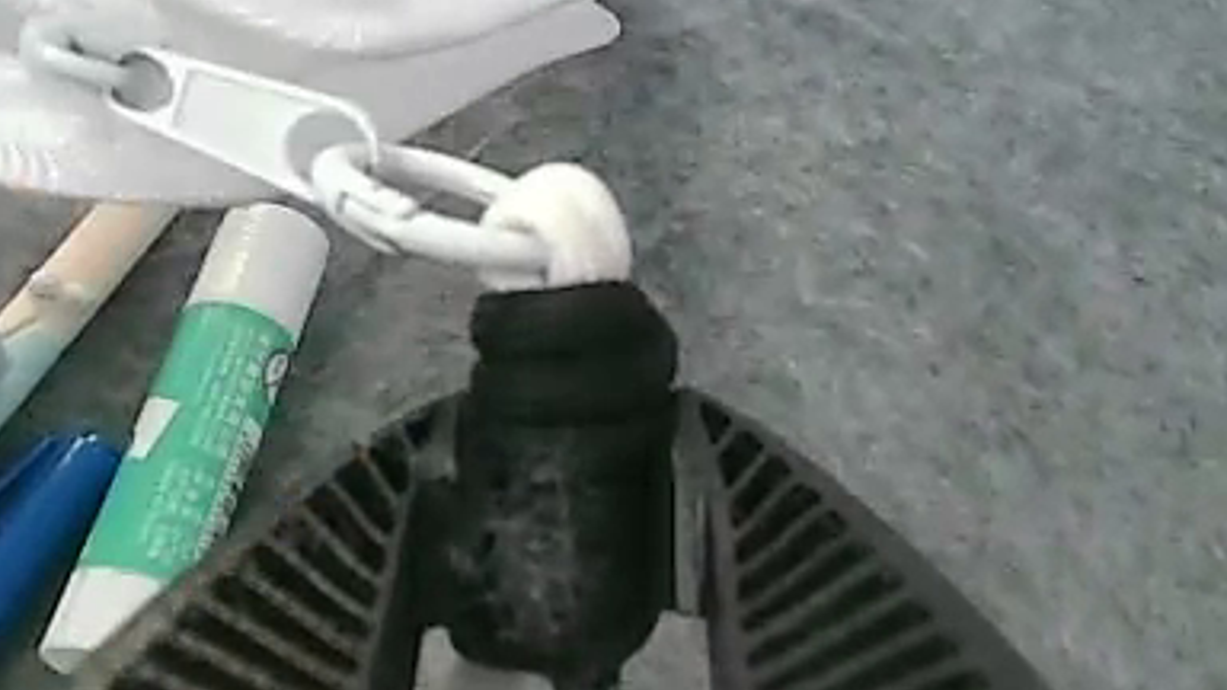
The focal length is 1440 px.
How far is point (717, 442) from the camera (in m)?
0.121
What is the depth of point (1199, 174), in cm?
33.0
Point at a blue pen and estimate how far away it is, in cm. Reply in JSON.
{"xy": [4, 551], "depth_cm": 23.0}
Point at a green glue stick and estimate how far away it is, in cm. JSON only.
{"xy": [225, 368], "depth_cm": 24.3}
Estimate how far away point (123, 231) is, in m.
0.262
